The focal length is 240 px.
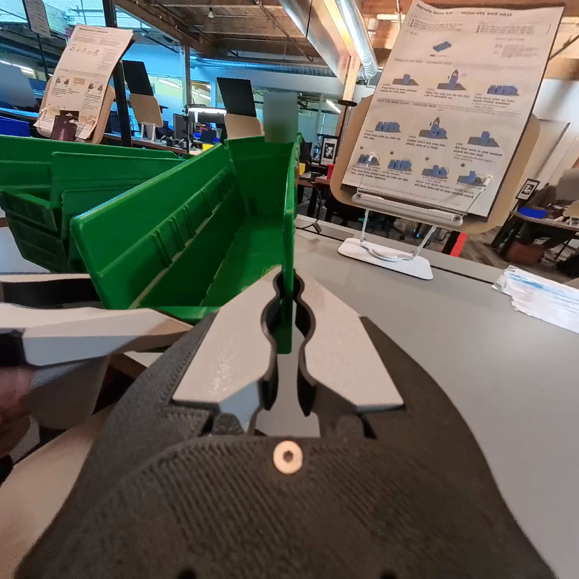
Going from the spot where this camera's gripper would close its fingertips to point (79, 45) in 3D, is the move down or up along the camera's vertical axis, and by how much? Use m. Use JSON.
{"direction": "up", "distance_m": 0.921}

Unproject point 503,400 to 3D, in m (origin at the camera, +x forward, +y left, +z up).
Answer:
(0.272, -0.240, -0.124)

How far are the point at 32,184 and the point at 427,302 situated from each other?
0.61 metres

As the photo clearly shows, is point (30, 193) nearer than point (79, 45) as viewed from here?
Yes

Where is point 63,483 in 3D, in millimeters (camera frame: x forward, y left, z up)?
(245, 228, -196)

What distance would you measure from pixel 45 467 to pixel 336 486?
1.215 feet

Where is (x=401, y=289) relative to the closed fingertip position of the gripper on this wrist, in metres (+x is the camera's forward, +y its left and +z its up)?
(0.331, -0.223, -0.014)

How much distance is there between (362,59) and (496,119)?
6129 mm

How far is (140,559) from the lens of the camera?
0.124ft

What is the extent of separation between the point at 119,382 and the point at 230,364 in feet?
0.96

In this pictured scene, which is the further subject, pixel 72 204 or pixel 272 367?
pixel 72 204

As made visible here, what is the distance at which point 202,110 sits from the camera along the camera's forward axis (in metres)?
1.95

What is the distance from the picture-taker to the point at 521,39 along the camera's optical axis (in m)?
0.47

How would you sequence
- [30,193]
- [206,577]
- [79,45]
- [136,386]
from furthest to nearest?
[79,45]
[30,193]
[136,386]
[206,577]

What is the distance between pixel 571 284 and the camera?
2.02m

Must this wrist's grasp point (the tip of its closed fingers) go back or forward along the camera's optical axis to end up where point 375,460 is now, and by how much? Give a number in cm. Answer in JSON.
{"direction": "back", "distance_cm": 10.3}

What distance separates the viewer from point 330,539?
4.0cm

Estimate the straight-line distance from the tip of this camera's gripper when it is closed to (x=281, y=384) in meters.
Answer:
0.14

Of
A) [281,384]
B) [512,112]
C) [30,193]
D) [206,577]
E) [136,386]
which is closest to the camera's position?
[206,577]

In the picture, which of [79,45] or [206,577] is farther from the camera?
[79,45]

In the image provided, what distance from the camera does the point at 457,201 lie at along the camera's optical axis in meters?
0.47

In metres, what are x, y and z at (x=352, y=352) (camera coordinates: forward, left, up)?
(0.078, -0.020, -0.020)

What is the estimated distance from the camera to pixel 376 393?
0.07 m

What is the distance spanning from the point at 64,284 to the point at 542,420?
44.3 cm

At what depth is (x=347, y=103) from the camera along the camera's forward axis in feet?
16.22

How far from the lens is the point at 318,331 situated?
0.09 meters

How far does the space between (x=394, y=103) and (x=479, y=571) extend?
664mm
